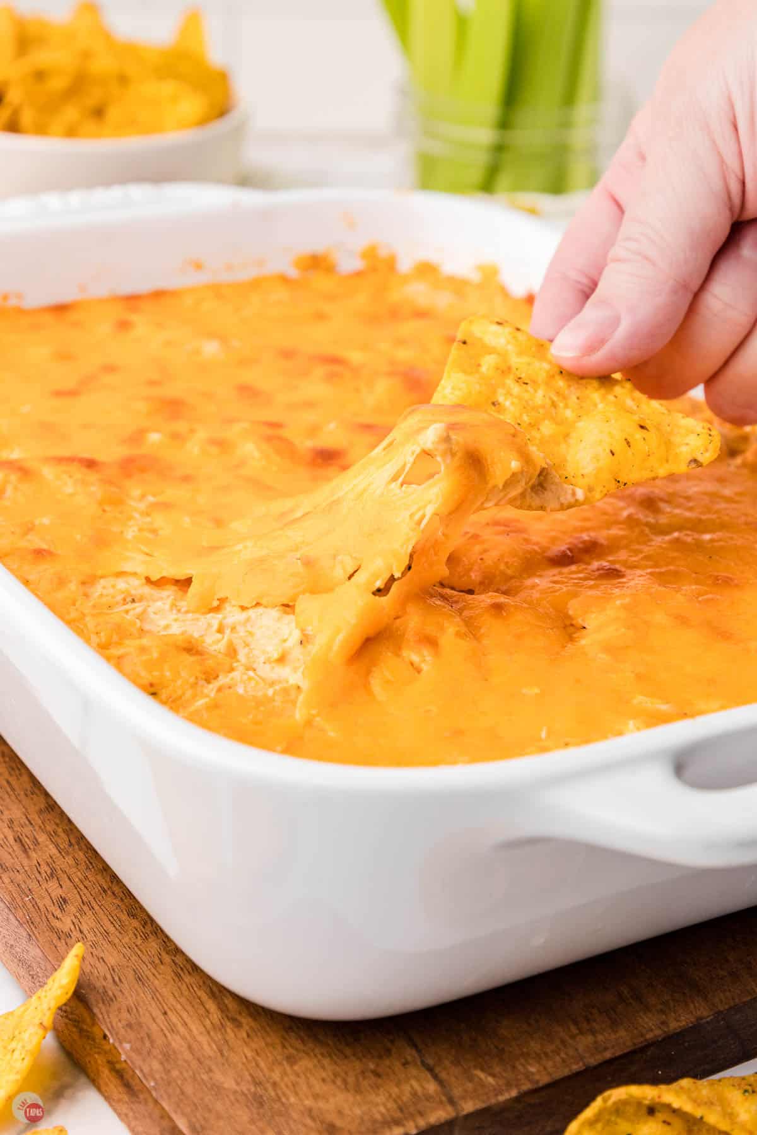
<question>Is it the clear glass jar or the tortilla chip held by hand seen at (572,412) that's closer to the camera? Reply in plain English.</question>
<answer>The tortilla chip held by hand is nearer the lens.</answer>
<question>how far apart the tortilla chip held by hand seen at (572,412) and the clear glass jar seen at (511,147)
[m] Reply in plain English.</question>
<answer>Best guess: 0.440 meters.</answer>
